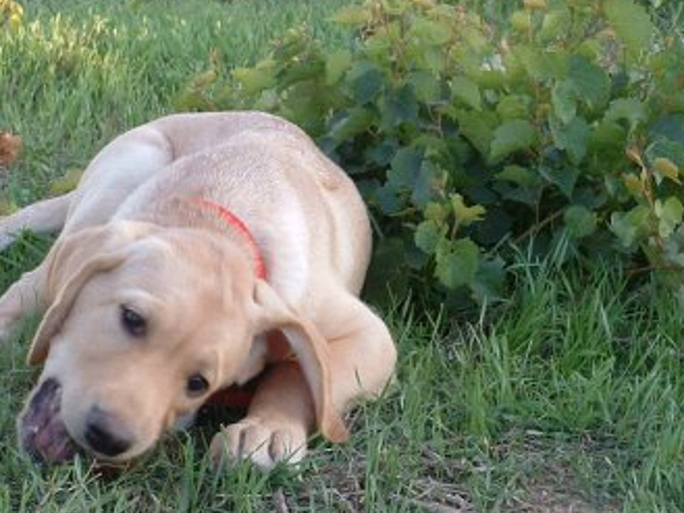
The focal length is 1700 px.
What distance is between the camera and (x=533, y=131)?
420cm

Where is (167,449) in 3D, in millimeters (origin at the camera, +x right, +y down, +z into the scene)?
(-360, 399, 3483)

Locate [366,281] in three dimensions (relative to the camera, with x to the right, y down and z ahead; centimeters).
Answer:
(6, 6, 438)

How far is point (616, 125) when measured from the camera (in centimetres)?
422

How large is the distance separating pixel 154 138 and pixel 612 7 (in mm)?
1249

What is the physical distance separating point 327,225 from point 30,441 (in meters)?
1.06

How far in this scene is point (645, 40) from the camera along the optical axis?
167 inches

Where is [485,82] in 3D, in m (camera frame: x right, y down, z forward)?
(0.36, -0.44, 4.31)

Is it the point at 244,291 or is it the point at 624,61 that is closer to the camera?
the point at 244,291

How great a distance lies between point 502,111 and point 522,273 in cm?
42

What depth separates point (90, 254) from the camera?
3512mm

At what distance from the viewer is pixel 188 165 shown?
4143 millimetres

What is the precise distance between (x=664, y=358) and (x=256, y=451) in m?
1.13

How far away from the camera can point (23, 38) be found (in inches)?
227

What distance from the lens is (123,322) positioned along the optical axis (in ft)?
10.8

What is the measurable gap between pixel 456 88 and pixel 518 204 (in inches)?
16.4

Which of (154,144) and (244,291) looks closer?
(244,291)

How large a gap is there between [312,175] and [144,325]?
1037 millimetres

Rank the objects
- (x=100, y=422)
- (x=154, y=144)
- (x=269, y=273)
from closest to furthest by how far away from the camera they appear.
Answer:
(x=100, y=422), (x=269, y=273), (x=154, y=144)

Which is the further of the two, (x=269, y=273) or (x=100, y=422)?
(x=269, y=273)

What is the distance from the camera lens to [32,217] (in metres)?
4.48

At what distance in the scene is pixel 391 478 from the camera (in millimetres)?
3491

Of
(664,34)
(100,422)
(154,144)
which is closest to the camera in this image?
(100,422)
